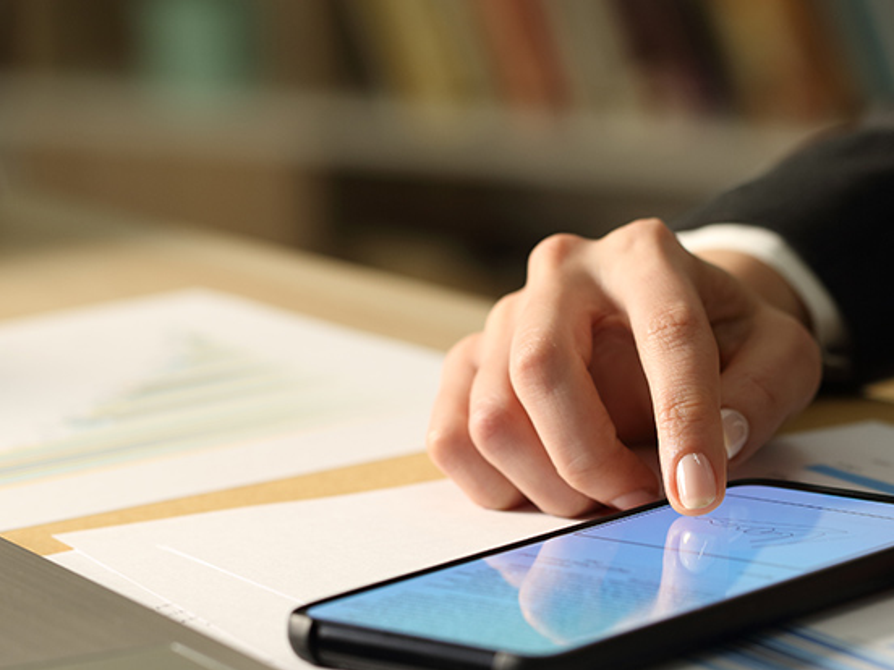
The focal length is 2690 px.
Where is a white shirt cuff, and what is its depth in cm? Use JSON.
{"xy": [787, 272], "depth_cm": 68.5}
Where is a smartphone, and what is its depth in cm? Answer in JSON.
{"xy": [624, 591], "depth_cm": 50.7}
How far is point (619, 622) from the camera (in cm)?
49.1
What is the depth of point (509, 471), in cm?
57.9
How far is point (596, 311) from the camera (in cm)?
60.9
